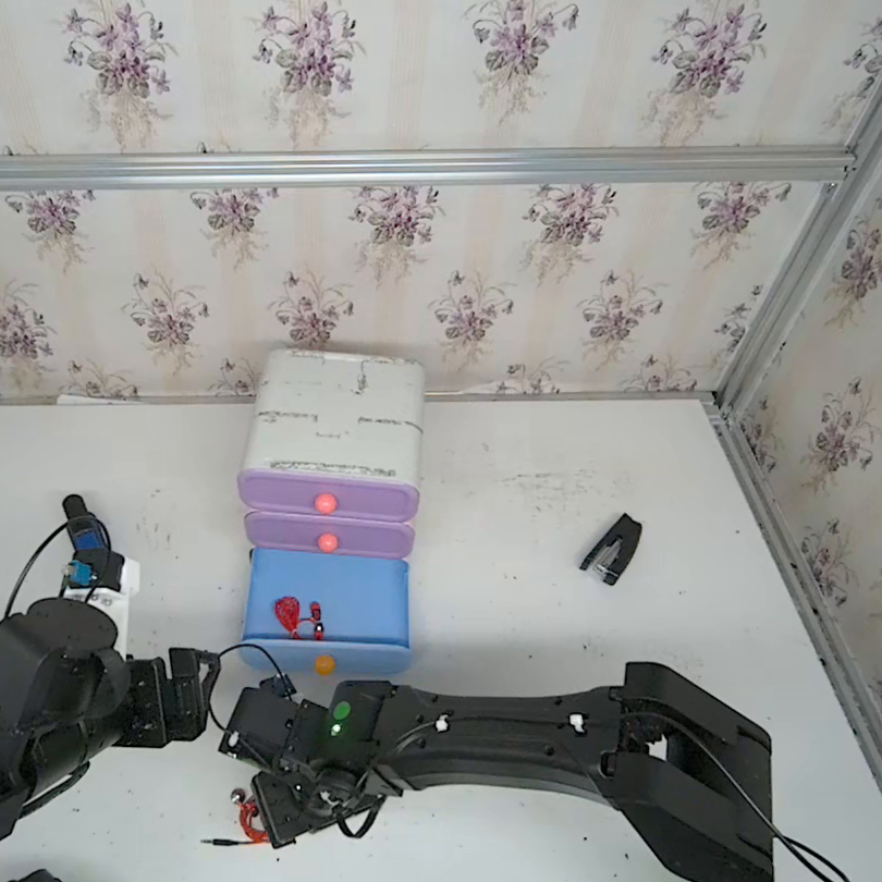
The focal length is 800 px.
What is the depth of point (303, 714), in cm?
65.5
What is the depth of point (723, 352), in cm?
122.2
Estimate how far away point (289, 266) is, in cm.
109.7
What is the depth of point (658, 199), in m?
1.032
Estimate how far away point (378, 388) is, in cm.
93.4
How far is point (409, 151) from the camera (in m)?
0.979
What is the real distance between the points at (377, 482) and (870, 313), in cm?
67.3
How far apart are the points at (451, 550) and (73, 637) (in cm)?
66.8
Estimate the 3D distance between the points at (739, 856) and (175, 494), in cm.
82.1
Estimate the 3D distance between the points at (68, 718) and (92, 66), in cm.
74.2
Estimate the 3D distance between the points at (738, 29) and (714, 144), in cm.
13.2
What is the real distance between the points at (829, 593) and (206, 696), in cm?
88.2
